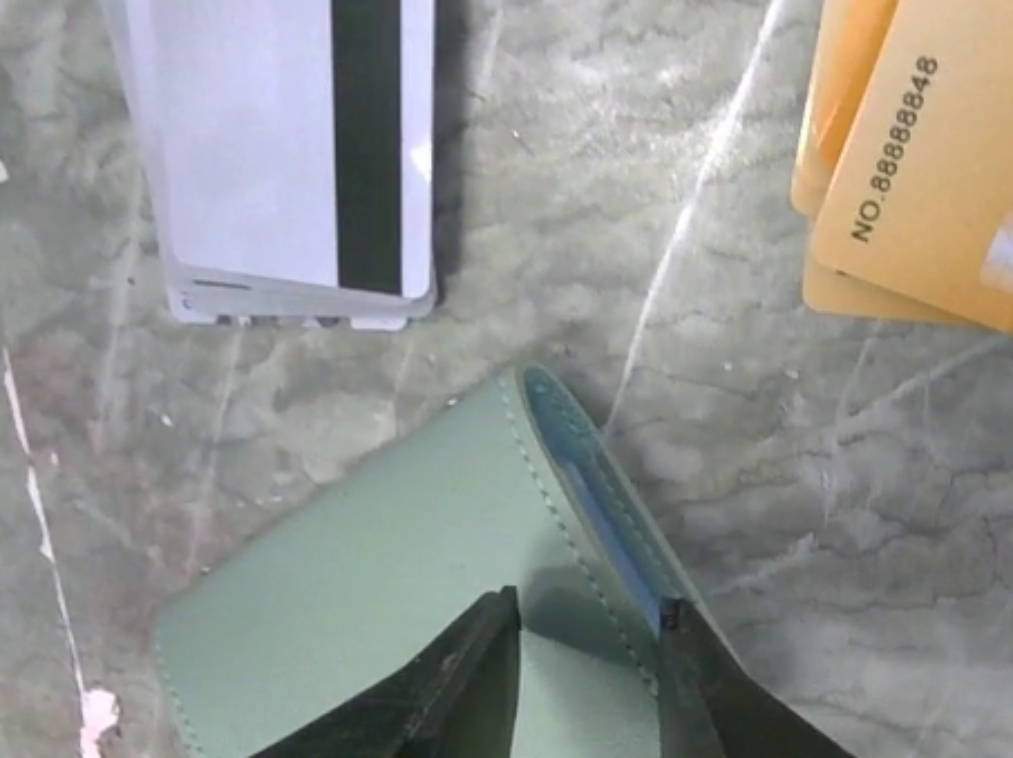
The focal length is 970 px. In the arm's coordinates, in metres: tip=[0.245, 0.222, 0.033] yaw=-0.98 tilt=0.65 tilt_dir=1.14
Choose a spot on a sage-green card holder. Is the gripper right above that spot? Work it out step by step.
Sage-green card holder: pixel (349, 598)
Spot straight below the gripper: (586, 611)
Offset right in the image ~ -0.047 m
Offset up in the image ~ -0.008 m
Image right, in the arm's axes = (cos(yaw), sin(yaw)) = (cos(-0.98), sin(-0.98)) = (0.557, -0.830)
Image up, in the arm's axes = (-sin(yaw), cos(yaw)) = (0.830, 0.557)
Move = offset right * image right + offset up * image up = -0.047 * (0.557, -0.830) + (-0.008) * (0.830, 0.557) = (-0.033, 0.035) m
Target = tip + move = (0.245, 0.222) + (-0.033, 0.035) = (0.212, 0.257) m
Length of the move = sqrt((-0.033)**2 + 0.035**2) = 0.048 m
Lined up (within 0.02 m)? 0.048 >= 0.02, so no
